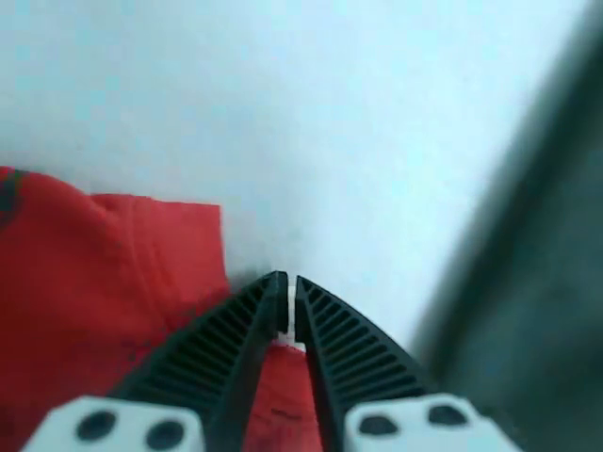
Query: The folded dark green shirt at (528, 283) is how far from the camera? Give it in mm. Just the number.
Result: 113
Query: Pixel (154, 107) is how far from the camera? Give it in mm. Just the number.
Result: 112
Query: Pixel (535, 27) is how far from the camera? Give it in mm. Just the number.
Result: 106
Query: Pixel (518, 290) is how far from the camera? Give it in mm. Just the number.
Result: 114
Query: Pixel (286, 167) is how far from the camera? Give it in mm. Just the number.
Result: 117
